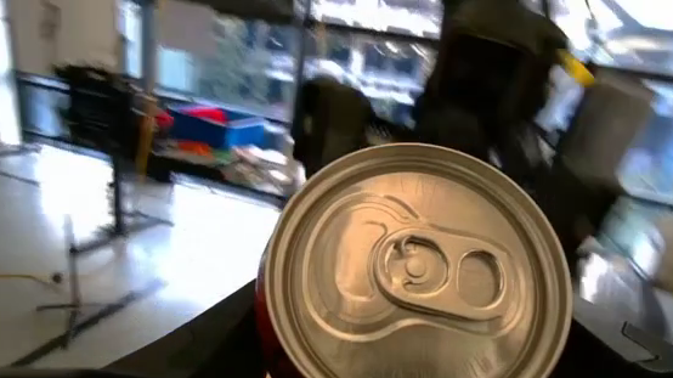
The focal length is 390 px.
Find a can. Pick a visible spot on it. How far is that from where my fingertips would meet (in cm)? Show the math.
Where the fingertips would meet: at (381, 291), depth ≈ 11.0 cm
Can: at (412, 303), depth ≈ 7.2 cm
Ahead = object depth − fingertip depth = 7.2 − 11.0 = -3.8 cm
Right of the fingertips ≈ 0.2 cm
Down from the fingertips ≈ -0.4 cm
Total distance = √(ahead² + right² + down²) = √((-3.8)² + 0.2² + (-0.4)²) = 3.8 cm
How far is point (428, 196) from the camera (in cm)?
8.5
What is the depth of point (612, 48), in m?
2.882
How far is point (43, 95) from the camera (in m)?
3.762
